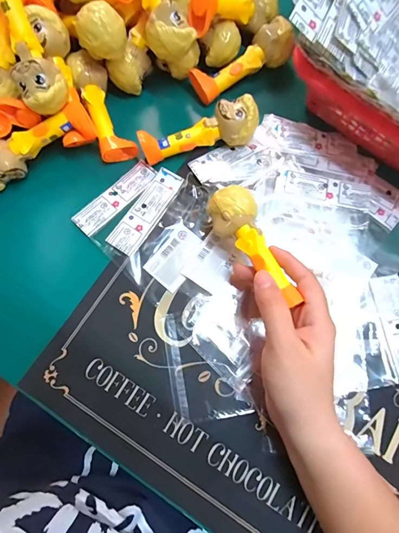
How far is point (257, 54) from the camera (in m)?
0.336
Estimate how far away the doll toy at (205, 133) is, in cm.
33.5
